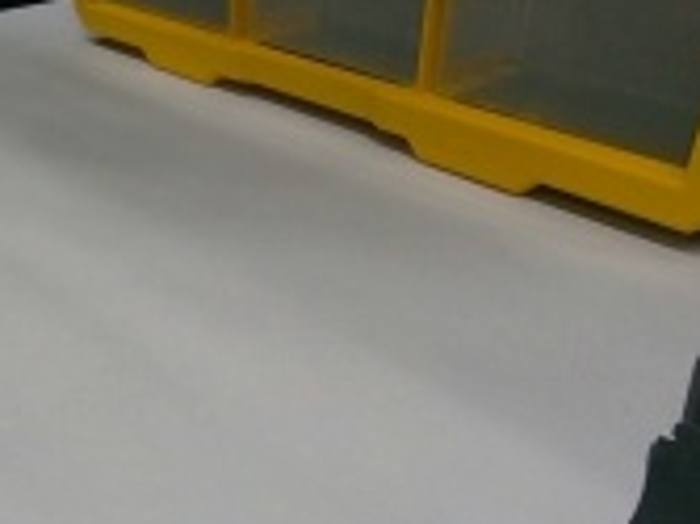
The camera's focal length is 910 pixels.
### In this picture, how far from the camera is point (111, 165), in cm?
38.5 centimetres

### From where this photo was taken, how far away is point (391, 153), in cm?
40.7 centimetres

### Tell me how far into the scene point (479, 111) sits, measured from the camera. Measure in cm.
38.8 centimetres

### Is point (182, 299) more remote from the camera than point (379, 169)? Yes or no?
No

